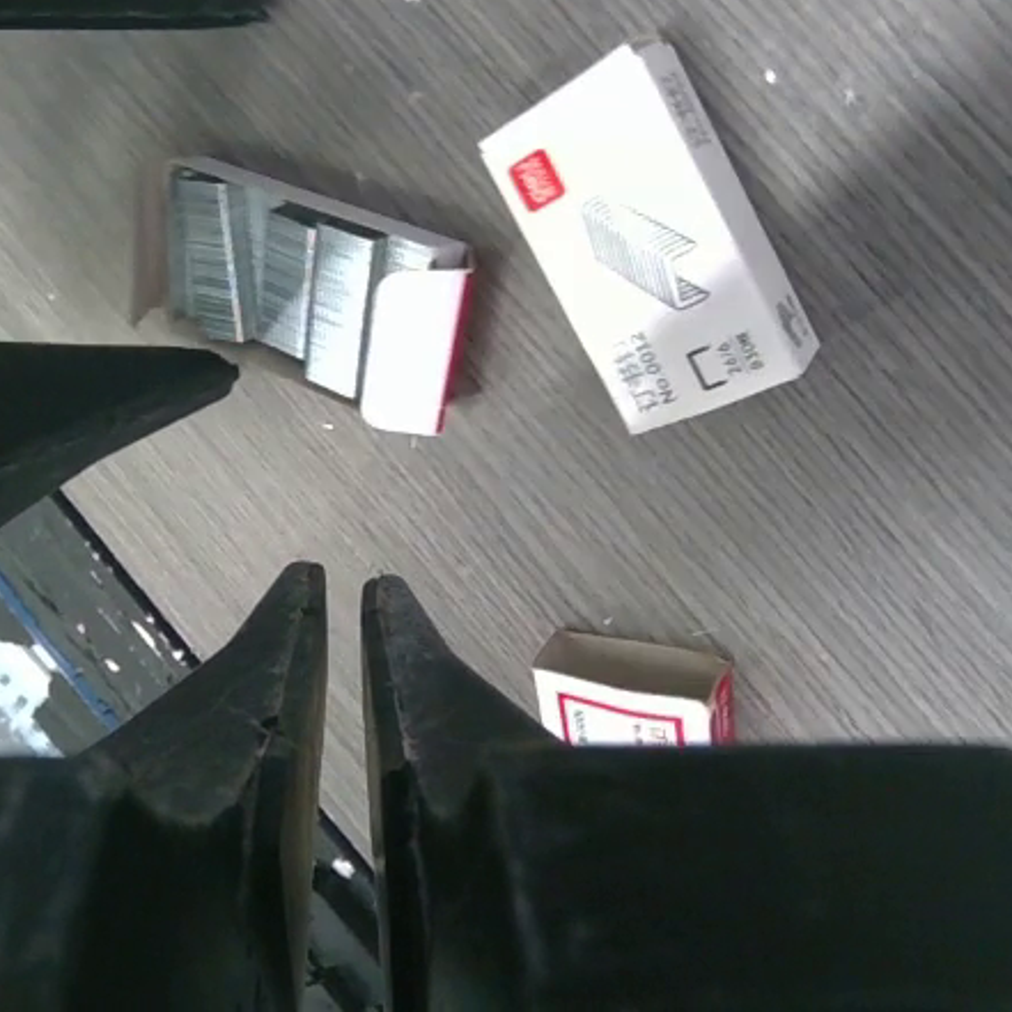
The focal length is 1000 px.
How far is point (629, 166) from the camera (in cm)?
15.0
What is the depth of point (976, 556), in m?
0.16
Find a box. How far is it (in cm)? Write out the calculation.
Location: (611, 173)
Edge pixels: (568, 84), (727, 402)
Size in the image = √((727 - 568)² + (402 - 84)²) = 356 px
True size ≈ 5.5 cm
Distance from the camera = focal length × true size / size in the image = 1000 × 5.5 / 356 = 15.4 cm
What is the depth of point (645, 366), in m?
0.16
